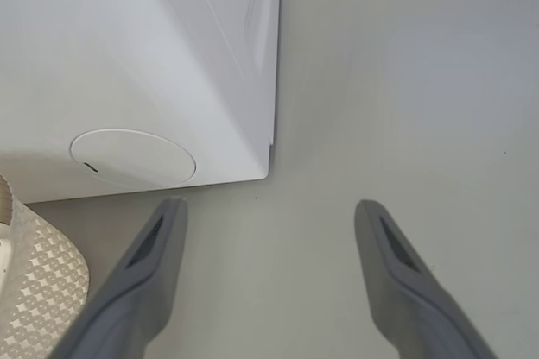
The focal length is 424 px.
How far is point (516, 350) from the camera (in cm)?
28.1
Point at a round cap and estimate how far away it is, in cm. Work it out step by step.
Position in the image: (133, 158)
Edges: (70, 147), (194, 168)
Size in the image = √((194 - 70)² + (168 - 147)²) = 126 px
Physical size ≈ 10.5 cm
Depth = focal length × physical size / size in the image = 424 × 10.5 / 126 = 35.3 cm
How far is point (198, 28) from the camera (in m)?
0.26
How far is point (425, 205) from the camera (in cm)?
35.4
